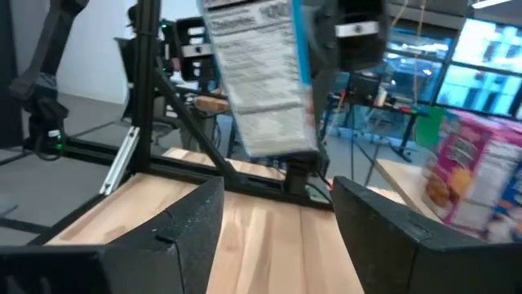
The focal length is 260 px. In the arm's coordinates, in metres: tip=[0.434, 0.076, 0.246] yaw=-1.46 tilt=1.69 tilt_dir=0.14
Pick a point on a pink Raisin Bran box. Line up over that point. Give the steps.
Pink Raisin Bran box: pixel (479, 154)
Spot straight below the gripper: below the image
Gap right in the image: about 0.236 m
Gap up in the image: about 0.180 m
Image right, in the arm's axes = (cos(yaw), sin(yaw)) = (cos(-1.46), sin(-1.46)) = (0.111, -0.994)
Image up, in the arm's axes = (-sin(yaw), cos(yaw)) = (0.994, 0.111)
Move = gap right * image right + gap up * image up = 0.236 * (0.111, -0.994) + 0.180 * (0.994, 0.111) = (0.205, -0.215) m
Target = tip + move = (0.434, 0.076) + (0.205, -0.215) = (0.639, -0.139) m
Length of the move = sqrt(0.205^2 + (-0.215)^2) = 0.297 m
Lined up to begin with (within 0.02 m)? 0.297 >= 0.02, so no
